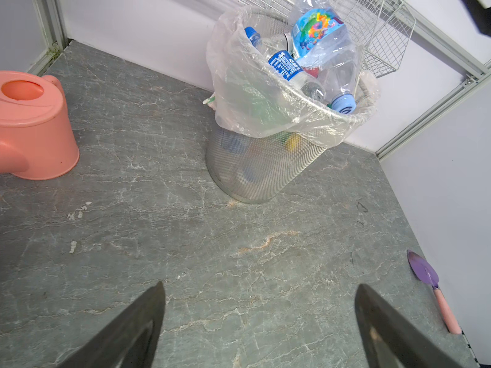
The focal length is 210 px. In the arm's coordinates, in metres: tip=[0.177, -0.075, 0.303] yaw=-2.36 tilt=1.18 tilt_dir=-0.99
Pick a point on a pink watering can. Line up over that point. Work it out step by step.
Pink watering can: pixel (14, 104)
Going straight down, the gripper lands at: (165, 337)
Error right in the picture ~ -0.253 m
Error up in the picture ~ 0.214 m
Picture right, in the arm's axes = (cos(yaw), sin(yaw)) = (cos(-2.36), sin(-2.36)) = (-0.710, -0.704)
Picture up, in the arm's axes = (-sin(yaw), cos(yaw)) = (0.704, -0.710)
Move = error right * picture right + error up * picture up = -0.253 * (-0.710, -0.704) + 0.214 * (0.704, -0.710) = (0.330, 0.026) m
Target = tip + move = (0.177, -0.075) + (0.330, 0.026) = (0.507, -0.049) m
Length of the move = sqrt(0.330**2 + 0.026**2) = 0.331 m
Lined up to begin with (within 0.02 m)? 0.331 >= 0.02, so no
